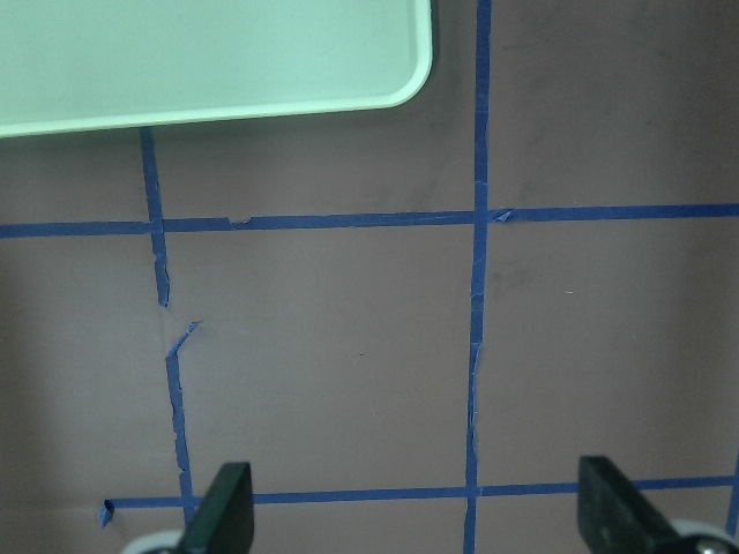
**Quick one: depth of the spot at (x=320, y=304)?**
0.416 m

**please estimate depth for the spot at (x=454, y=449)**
0.453 m

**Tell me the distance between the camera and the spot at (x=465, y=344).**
0.429 m

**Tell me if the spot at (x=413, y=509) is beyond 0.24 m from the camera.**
yes

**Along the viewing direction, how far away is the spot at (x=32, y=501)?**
0.451 m

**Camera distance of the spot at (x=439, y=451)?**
0.453 m

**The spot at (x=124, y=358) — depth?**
0.422 m

